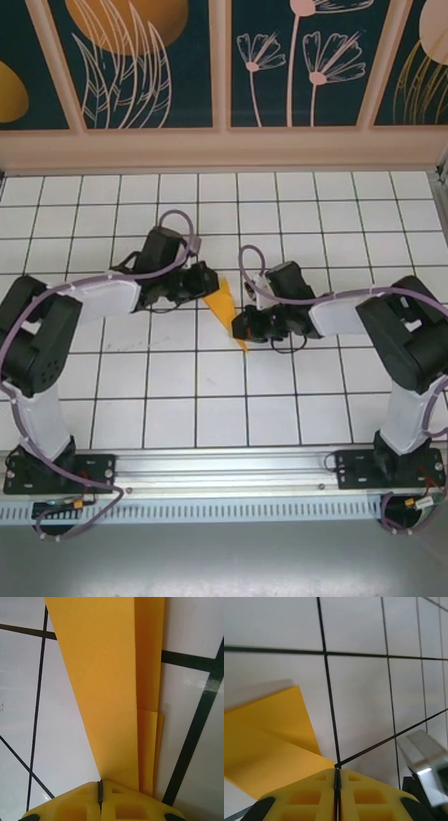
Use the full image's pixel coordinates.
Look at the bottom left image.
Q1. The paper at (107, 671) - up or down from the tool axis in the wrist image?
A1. Up, toward the paper at (107, 671).

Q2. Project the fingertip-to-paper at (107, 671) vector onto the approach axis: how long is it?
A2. The paper at (107, 671) is 0.7 centimeters ahead.

